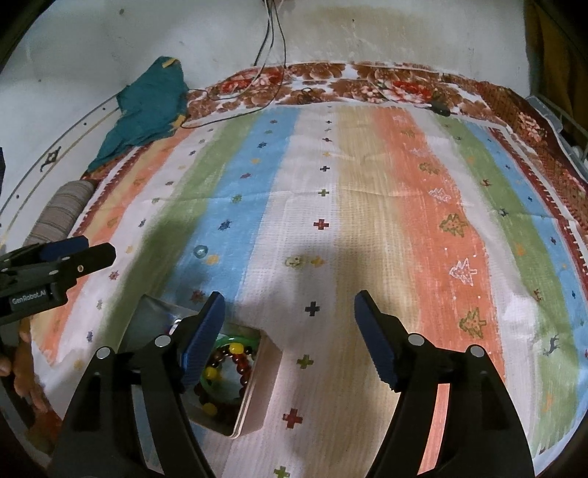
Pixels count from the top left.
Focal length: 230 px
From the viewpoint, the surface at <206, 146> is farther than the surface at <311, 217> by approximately 201 mm.
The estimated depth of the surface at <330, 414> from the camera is 153 mm.
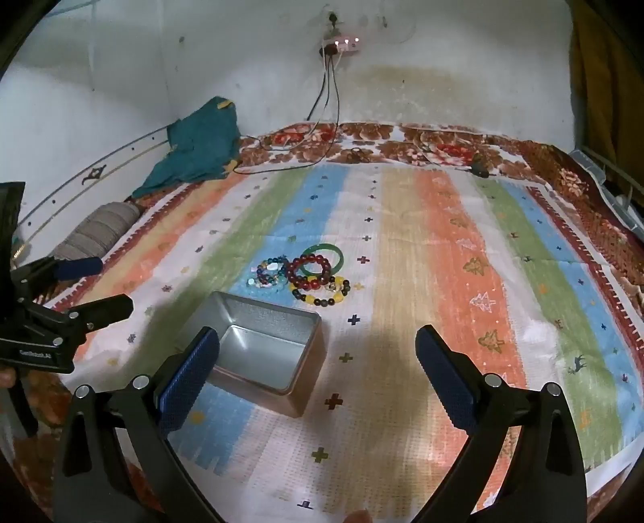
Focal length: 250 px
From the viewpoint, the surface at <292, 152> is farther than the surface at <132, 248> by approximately 355 mm.
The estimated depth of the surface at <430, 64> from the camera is 678 mm.
